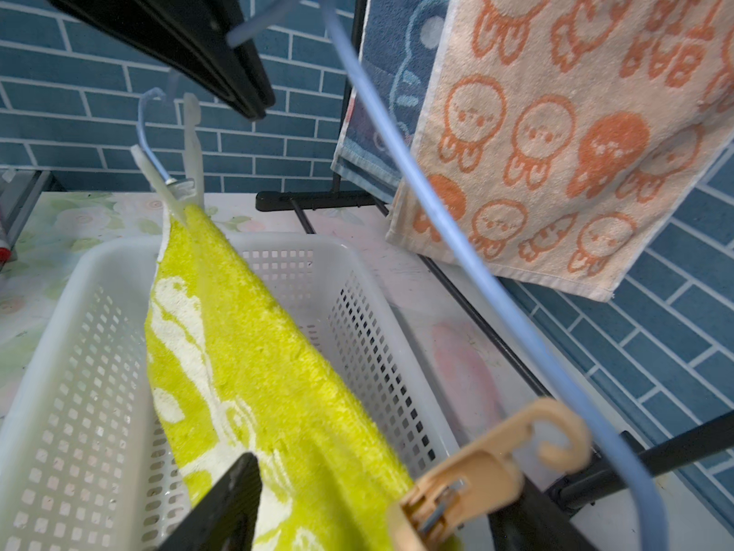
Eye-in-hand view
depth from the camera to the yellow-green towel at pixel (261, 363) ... 0.150 metres
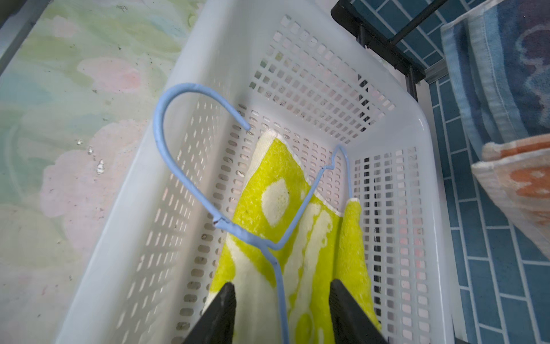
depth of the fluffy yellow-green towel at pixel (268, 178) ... 0.181 metres
